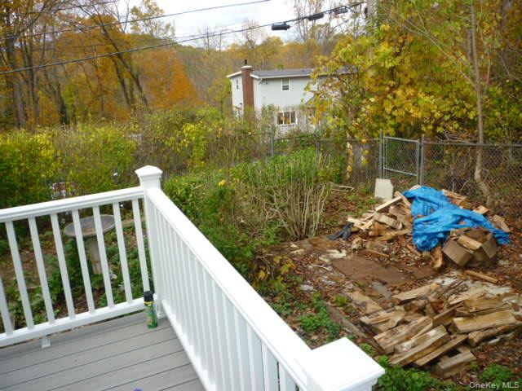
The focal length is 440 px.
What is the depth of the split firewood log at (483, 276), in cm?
465.7
